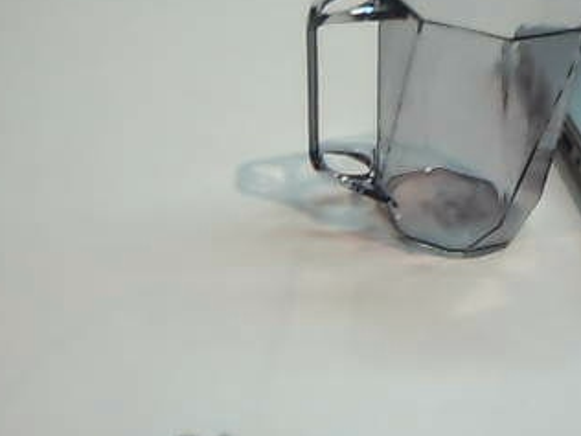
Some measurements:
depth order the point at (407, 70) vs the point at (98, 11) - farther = point at (98, 11)
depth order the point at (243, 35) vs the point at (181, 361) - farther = point at (243, 35)
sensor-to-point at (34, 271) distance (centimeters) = 33.0
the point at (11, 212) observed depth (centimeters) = 35.8
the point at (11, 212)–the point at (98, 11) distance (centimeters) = 20.4
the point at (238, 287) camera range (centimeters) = 32.7
